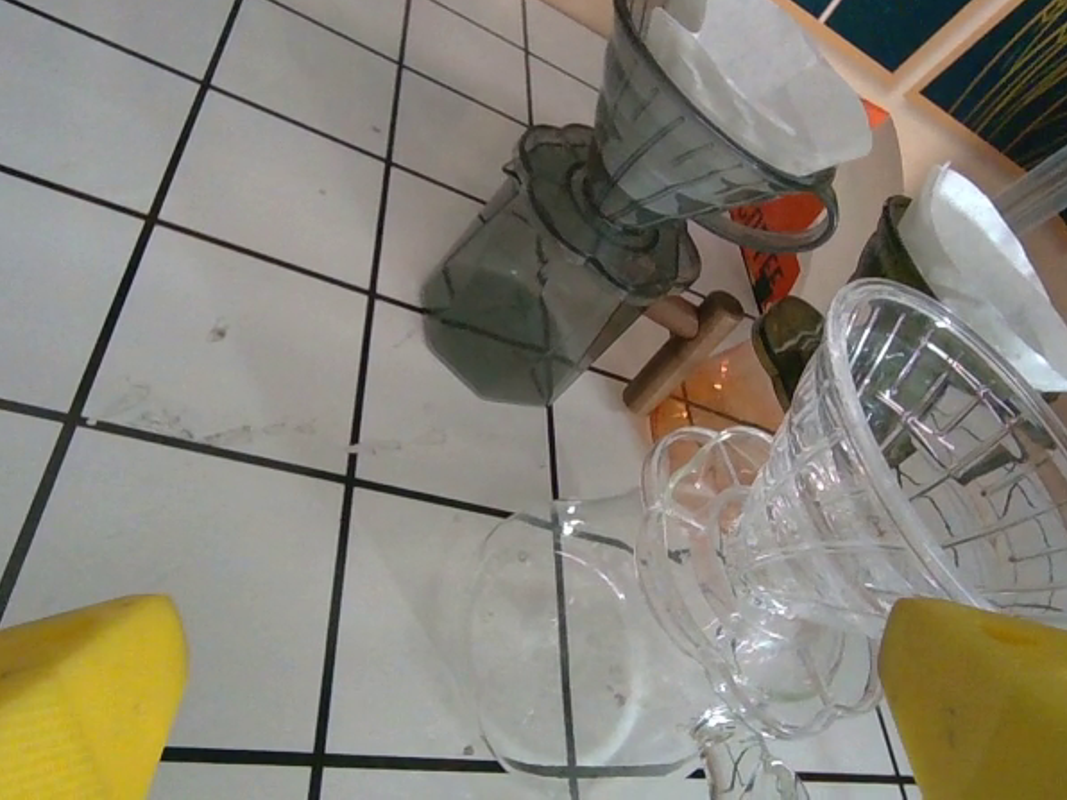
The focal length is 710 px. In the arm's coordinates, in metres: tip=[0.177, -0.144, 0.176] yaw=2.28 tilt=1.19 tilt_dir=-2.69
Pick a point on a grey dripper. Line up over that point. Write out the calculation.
Grey dripper: pixel (670, 140)
Spot straight below the gripper: (223, 783)
Offset right in the image ~ 0.062 m
Offset up in the image ~ 0.175 m
Image right, in the arm's axes = (cos(yaw), sin(yaw)) = (cos(2.28), sin(2.28)) = (-0.651, 0.759)
Image up, in the arm's axes = (-sin(yaw), cos(yaw)) = (-0.759, -0.651)
Move = offset right * image right + offset up * image up = 0.062 * (-0.651, 0.759) + 0.175 * (-0.759, -0.651) = (-0.173, -0.067) m
Target = tip + move = (0.177, -0.144) + (-0.173, -0.067) = (0.004, -0.211) m
Distance to move = sqrt((-0.173)**2 + (-0.067)**2) = 0.186 m
Lined up before the move (within 0.02 m)? 0.186 >= 0.02, so no
